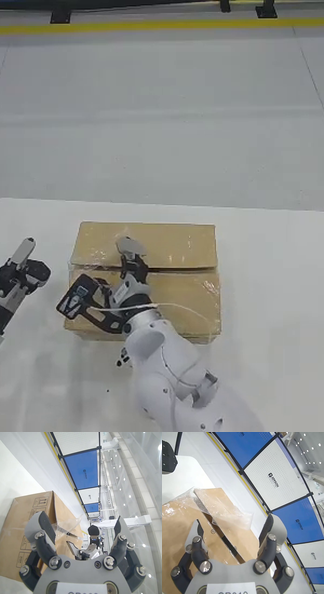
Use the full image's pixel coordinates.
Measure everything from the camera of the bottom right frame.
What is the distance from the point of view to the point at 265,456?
1782mm

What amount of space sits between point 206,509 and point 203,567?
0.121 m

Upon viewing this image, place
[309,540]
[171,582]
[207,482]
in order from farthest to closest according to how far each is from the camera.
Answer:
[309,540], [207,482], [171,582]

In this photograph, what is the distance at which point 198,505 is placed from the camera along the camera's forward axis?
145 millimetres

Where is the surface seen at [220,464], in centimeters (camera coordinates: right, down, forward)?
(-53.5, -109.7, 163.7)

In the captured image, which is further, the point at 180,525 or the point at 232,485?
the point at 232,485

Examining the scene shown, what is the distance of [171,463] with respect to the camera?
0.103 metres

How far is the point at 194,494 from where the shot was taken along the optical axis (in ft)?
0.468

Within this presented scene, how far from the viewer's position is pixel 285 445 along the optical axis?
1.580 meters

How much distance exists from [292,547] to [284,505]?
1.575 meters

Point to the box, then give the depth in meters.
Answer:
(170, 532), 0.108 meters

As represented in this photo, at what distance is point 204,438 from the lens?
163.5cm

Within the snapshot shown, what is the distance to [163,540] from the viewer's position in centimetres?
9.9

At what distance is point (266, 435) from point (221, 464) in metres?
1.194

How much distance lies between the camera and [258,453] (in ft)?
5.837

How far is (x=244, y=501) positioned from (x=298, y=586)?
2958 millimetres

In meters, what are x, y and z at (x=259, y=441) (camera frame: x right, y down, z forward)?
(0.394, -1.634, 1.641)

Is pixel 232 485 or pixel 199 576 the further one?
pixel 232 485
